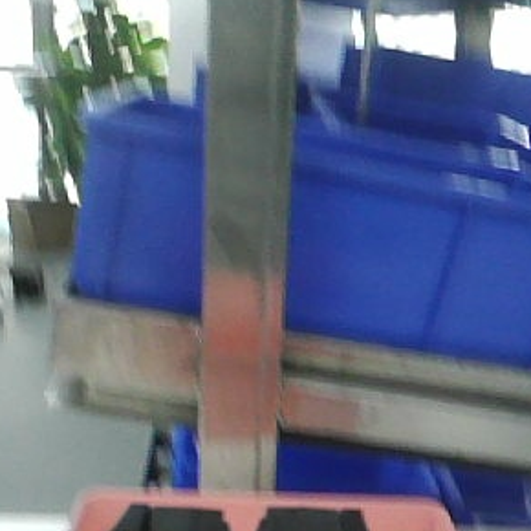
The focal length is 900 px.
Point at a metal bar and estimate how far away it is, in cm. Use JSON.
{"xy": [253, 8], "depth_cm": 64.9}
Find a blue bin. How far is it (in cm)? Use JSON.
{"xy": [497, 260], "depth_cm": 76.1}
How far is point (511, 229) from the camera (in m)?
0.753
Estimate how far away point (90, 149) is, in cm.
75.6
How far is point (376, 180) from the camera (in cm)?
74.1
